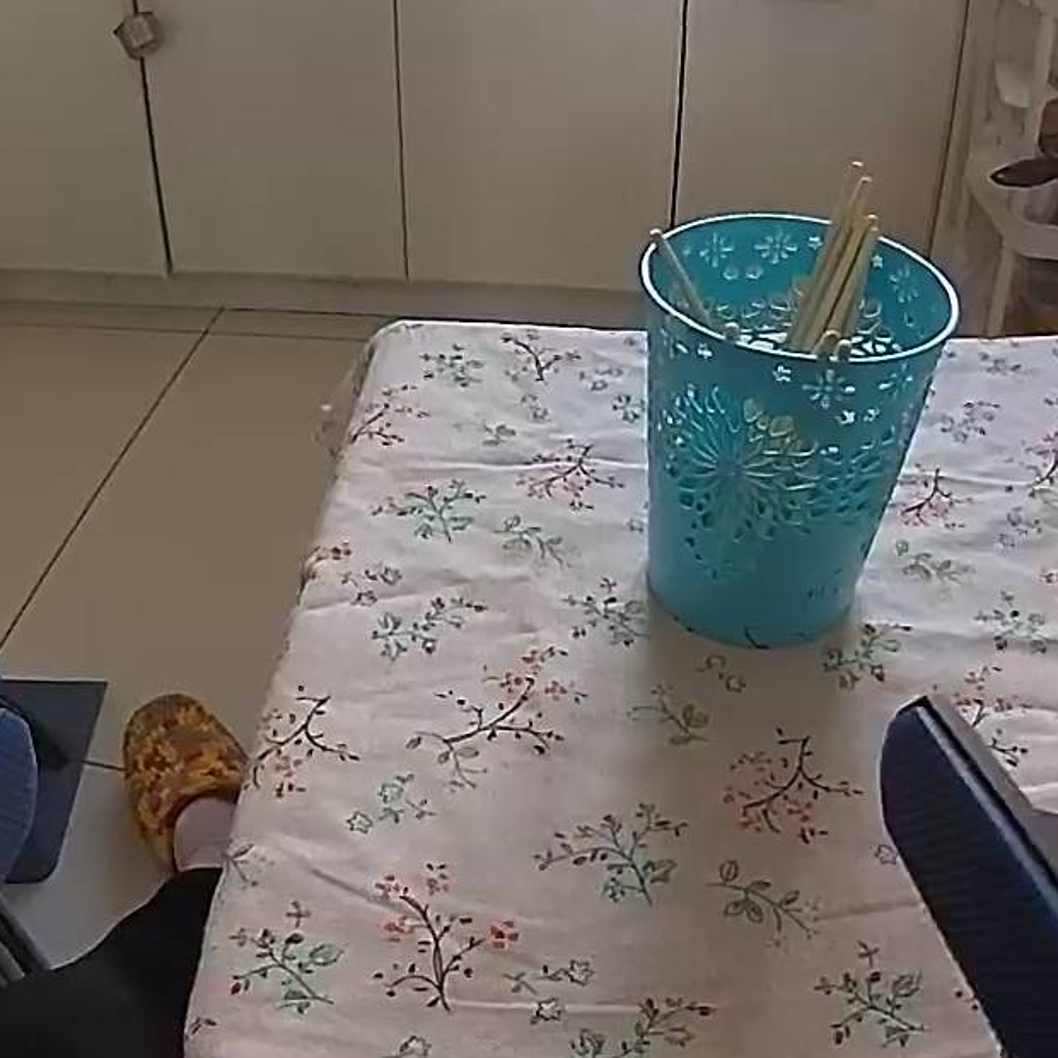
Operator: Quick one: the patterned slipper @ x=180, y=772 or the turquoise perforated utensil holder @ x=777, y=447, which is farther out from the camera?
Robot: The patterned slipper, I'd say.
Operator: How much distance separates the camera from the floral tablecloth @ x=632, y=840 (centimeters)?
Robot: That's 36.4 cm.
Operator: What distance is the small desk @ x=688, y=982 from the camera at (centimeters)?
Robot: Roughly 31.0 cm from the viewpoint.
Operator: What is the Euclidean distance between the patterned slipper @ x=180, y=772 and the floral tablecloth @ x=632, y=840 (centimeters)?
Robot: I'd say 54.0 cm.
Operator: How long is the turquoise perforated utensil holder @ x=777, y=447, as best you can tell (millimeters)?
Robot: 192 mm end to end.
